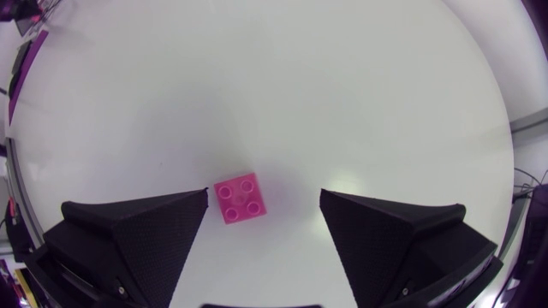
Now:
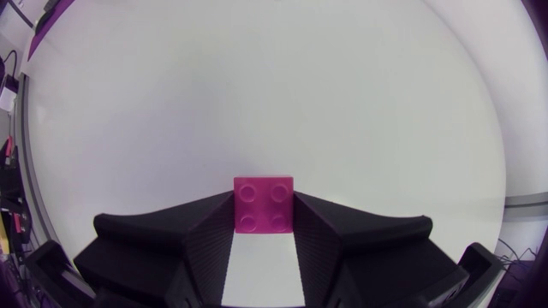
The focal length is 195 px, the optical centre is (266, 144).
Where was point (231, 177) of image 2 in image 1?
[186, 168]
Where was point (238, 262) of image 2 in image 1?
[217, 254]
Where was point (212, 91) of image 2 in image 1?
[155, 93]
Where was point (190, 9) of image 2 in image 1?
[128, 29]
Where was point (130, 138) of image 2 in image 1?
[99, 159]
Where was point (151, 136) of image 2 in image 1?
[114, 151]
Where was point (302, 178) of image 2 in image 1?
[257, 149]
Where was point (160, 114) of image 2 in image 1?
[117, 129]
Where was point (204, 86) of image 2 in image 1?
[147, 91]
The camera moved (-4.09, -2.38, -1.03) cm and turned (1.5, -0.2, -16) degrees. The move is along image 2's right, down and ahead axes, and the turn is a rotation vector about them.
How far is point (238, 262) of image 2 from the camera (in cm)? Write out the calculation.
Same point in image 1: (217, 254)
Lens distortion: too large to triangulate
Depth by eye: about 15.2 cm
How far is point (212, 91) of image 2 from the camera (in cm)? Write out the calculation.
Same point in image 1: (155, 93)
Lens distortion: too large to triangulate
Depth by eye: about 18.1 cm
